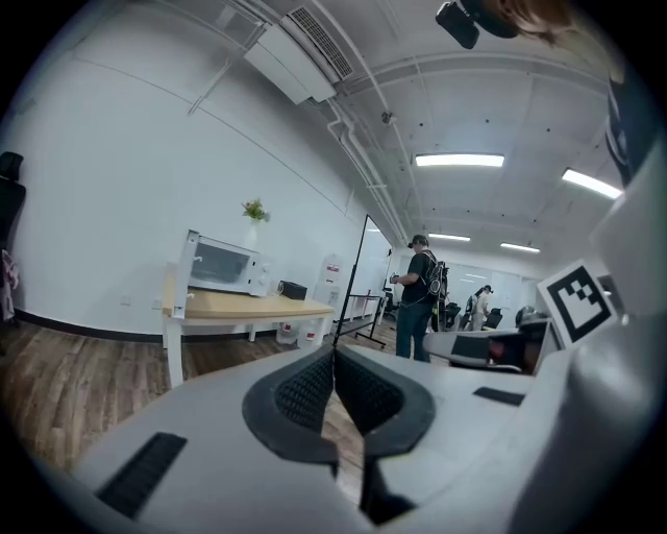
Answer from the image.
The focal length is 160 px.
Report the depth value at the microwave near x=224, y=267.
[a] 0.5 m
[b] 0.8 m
[b] 0.8 m
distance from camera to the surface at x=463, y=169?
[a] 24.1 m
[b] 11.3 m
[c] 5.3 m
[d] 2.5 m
[d] 2.5 m
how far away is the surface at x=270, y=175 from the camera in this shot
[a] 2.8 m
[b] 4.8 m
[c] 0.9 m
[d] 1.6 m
[d] 1.6 m
